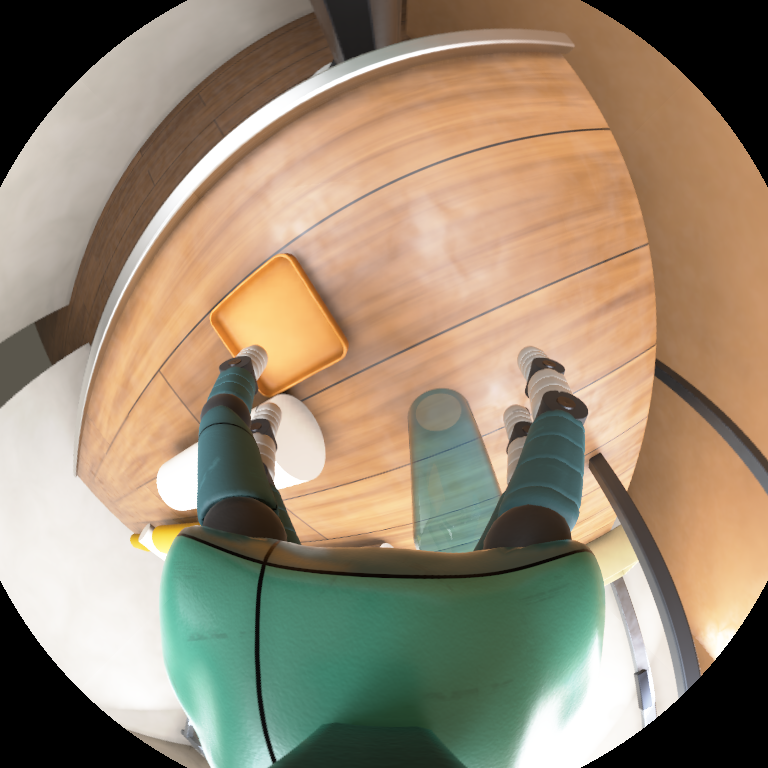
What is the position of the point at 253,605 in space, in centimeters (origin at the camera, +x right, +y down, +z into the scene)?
(-1.7, 2.8, 2.2)

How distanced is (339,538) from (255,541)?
486 millimetres

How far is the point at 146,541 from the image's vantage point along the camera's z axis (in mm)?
542

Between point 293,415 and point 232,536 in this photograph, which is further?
point 293,415

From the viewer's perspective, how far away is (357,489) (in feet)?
1.14

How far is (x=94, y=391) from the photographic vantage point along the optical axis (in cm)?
29.8

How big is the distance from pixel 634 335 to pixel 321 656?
0.39 meters

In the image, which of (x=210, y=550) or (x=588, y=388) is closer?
(x=210, y=550)

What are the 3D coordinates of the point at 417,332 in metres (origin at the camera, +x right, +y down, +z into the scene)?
(0.031, -0.047, 0.233)

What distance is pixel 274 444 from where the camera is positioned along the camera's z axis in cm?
12.2

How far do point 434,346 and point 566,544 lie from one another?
22.0 centimetres

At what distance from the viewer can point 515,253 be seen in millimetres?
190

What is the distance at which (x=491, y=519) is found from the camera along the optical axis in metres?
0.08

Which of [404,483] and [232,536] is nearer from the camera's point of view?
[232,536]

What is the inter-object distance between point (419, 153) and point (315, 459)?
0.30m

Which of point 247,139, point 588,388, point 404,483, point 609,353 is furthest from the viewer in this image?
point 404,483

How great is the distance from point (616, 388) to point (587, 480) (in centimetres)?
19.7

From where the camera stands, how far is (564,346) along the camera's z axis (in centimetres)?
23.0

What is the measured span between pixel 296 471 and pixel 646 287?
0.44 m

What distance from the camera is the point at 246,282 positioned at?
7.78 inches

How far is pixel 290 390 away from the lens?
27.0 cm

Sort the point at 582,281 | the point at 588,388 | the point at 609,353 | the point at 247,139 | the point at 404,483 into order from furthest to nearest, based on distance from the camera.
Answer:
the point at 404,483 > the point at 588,388 > the point at 609,353 > the point at 582,281 > the point at 247,139

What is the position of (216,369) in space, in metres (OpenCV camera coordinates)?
(-0.196, -0.017, 0.261)
